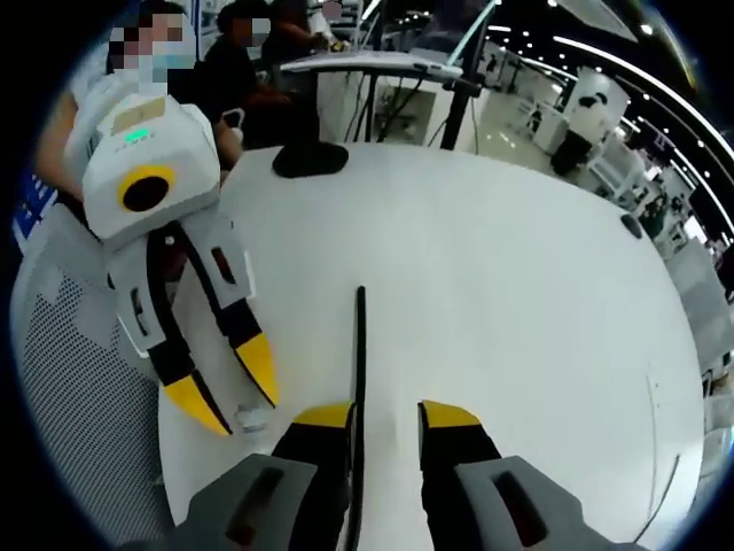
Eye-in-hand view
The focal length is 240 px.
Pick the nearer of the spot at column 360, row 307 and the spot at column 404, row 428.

spot at column 404, row 428

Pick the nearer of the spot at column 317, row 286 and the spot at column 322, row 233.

spot at column 317, row 286

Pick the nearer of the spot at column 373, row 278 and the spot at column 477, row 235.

spot at column 373, row 278

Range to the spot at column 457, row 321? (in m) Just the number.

0.20

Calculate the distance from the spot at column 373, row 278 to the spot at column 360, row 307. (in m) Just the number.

0.03

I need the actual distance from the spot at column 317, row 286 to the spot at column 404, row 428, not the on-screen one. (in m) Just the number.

0.13

